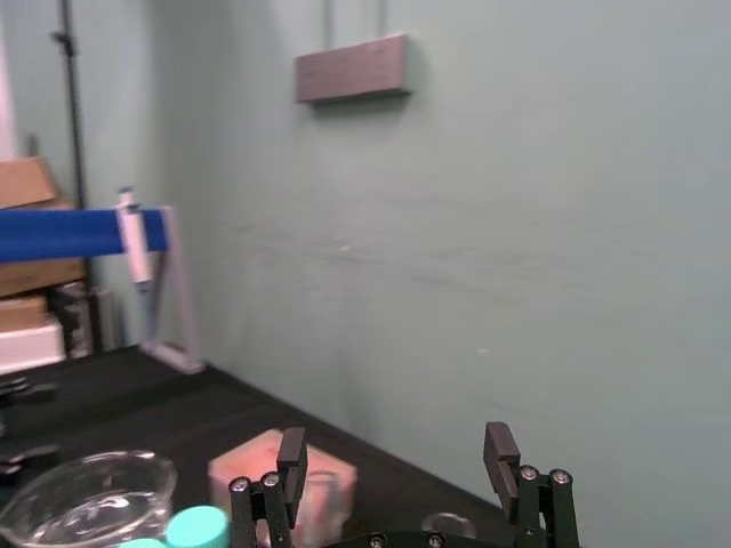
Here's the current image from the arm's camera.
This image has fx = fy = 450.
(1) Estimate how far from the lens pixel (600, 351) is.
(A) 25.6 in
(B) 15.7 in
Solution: (A) 25.6 in
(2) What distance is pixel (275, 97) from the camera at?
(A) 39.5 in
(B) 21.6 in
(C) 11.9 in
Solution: (A) 39.5 in
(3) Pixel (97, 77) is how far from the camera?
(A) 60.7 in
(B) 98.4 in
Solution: (A) 60.7 in
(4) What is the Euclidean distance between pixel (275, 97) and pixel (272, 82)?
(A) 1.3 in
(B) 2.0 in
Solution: (A) 1.3 in
